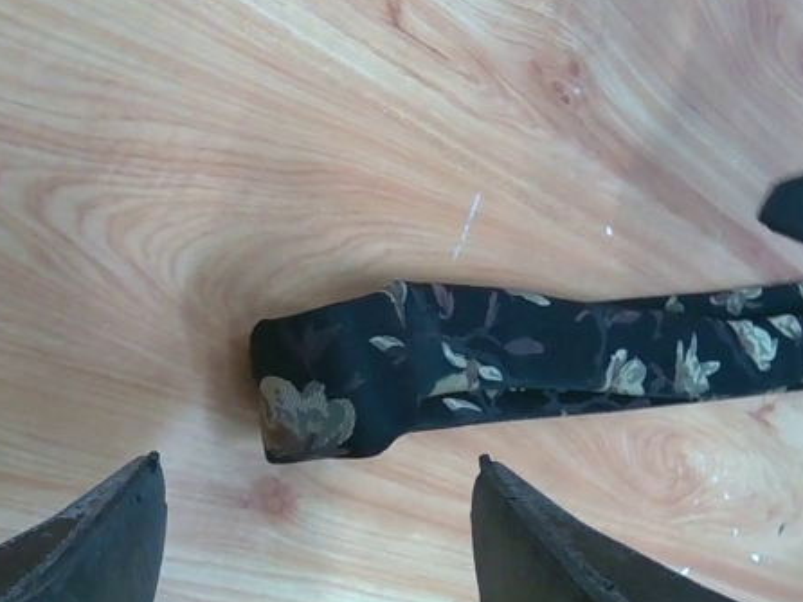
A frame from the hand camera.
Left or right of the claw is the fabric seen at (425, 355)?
The side of the gripper that the fabric seen at (425, 355) is on is the right.
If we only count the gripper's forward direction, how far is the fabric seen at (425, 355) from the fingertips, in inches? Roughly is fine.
In the pointing direction, the distance still to close between the jaws and the fabric seen at (425, 355) is 2 in.
